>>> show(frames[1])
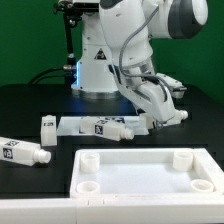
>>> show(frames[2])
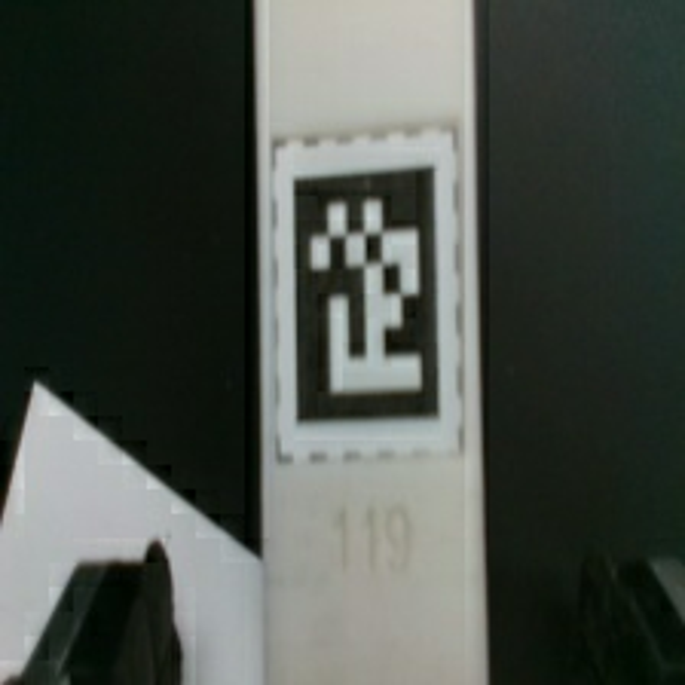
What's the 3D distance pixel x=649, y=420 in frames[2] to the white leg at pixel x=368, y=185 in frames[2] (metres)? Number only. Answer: 0.064
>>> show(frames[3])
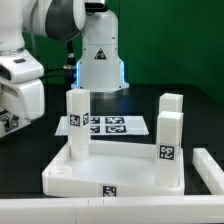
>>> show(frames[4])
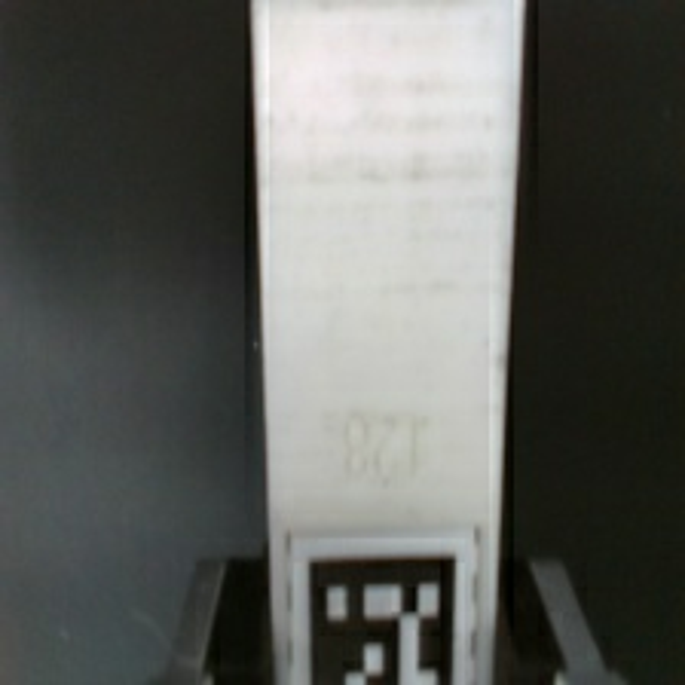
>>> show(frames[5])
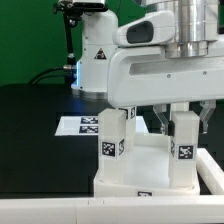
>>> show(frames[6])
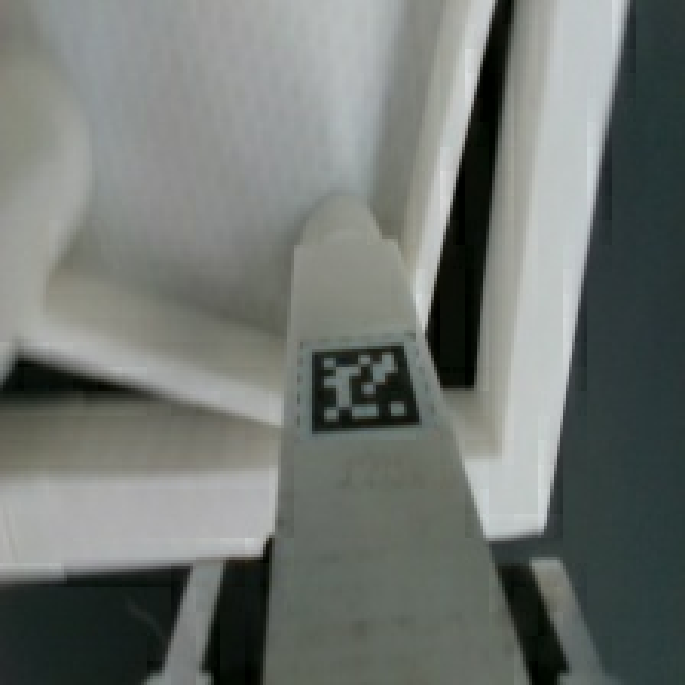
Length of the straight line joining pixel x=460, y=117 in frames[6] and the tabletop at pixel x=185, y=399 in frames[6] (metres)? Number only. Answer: 0.112
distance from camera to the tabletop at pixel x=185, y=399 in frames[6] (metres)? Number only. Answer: 0.176
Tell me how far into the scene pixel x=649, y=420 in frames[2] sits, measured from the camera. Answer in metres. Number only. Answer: 0.094
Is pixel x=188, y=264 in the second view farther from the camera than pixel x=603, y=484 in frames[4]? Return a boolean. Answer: false
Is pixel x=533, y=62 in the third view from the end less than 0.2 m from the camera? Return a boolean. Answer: true
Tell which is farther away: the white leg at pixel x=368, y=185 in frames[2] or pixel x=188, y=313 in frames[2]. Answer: pixel x=188, y=313 in frames[2]
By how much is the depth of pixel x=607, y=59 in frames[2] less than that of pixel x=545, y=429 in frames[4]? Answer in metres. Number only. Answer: 0.028
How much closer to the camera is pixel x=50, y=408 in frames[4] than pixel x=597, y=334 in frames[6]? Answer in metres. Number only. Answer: 0.093
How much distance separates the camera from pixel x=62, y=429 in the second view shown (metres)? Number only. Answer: 0.106
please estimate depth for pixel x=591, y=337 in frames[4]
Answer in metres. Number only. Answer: 0.120
